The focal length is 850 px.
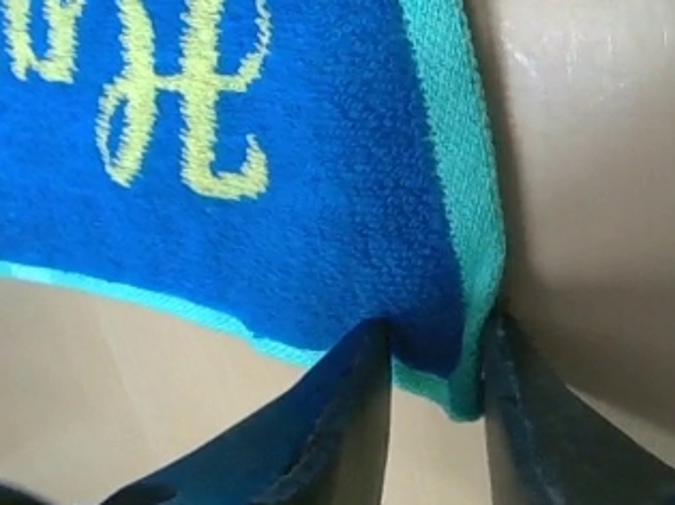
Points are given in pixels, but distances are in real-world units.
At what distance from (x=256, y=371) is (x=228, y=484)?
13.2 centimetres

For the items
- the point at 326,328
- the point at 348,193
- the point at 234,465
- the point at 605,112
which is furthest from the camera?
the point at 326,328

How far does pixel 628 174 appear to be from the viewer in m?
0.12

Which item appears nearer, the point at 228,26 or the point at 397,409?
the point at 228,26

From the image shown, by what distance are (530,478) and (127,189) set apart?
0.14m

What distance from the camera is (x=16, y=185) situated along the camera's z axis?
22.9 centimetres

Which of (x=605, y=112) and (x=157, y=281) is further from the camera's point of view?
(x=157, y=281)

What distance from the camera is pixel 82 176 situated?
8.10 inches

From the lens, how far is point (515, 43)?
0.389 feet

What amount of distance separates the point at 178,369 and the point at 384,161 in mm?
127

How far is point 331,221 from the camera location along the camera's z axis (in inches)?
5.89

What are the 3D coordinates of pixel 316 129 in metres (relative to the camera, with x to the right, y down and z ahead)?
(-0.003, -0.020, 0.142)

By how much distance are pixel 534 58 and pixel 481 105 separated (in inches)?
0.42

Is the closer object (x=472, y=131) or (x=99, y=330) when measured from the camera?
(x=472, y=131)

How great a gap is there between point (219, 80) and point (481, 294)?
0.200 feet

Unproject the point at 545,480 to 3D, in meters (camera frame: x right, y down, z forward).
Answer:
(0.019, 0.021, 0.077)

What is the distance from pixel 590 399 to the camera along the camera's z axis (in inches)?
5.69

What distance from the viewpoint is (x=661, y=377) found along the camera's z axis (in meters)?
0.13

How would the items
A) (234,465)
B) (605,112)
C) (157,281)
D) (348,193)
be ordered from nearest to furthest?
(234,465) → (605,112) → (348,193) → (157,281)

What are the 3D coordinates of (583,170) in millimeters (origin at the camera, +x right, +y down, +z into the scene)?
(36, -12, 122)

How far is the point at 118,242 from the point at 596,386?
0.389 ft

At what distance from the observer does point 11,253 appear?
0.25 meters

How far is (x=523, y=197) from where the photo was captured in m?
0.13
